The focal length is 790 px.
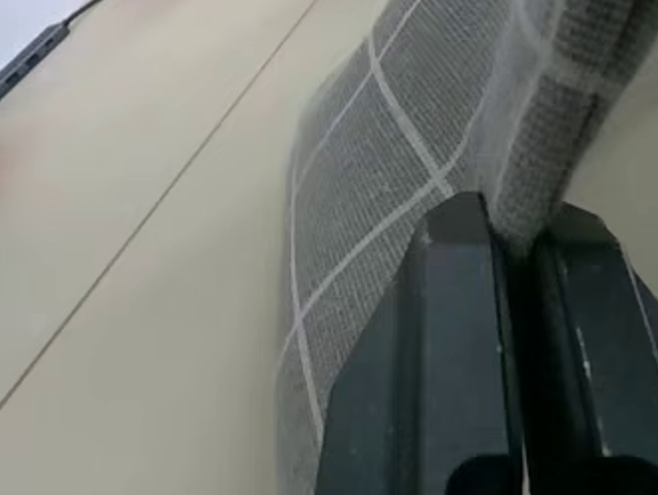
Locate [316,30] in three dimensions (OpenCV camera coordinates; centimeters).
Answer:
(-0.6, -9.9, 35.5)

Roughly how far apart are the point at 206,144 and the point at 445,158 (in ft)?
0.687

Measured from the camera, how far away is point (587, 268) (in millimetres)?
69

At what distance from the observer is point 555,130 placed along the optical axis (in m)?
0.069

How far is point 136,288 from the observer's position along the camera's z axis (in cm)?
28.7

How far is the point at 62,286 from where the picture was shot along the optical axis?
1.068 feet

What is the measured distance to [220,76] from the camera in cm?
38.8

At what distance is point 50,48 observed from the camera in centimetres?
68.0

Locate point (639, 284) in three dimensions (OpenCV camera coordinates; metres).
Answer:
(0.027, 0.003, 0.067)

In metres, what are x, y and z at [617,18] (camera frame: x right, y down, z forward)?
(0.024, -0.019, 0.062)

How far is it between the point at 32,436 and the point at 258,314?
0.087 m

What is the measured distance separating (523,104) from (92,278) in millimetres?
266

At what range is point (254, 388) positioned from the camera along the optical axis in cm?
20.3

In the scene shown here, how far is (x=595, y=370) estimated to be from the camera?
0.062 meters

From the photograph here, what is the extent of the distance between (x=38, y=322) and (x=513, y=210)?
0.273 metres

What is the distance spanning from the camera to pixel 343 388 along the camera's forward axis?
68mm

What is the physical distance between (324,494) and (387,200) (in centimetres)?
10.3

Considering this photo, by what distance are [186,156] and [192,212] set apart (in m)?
0.049
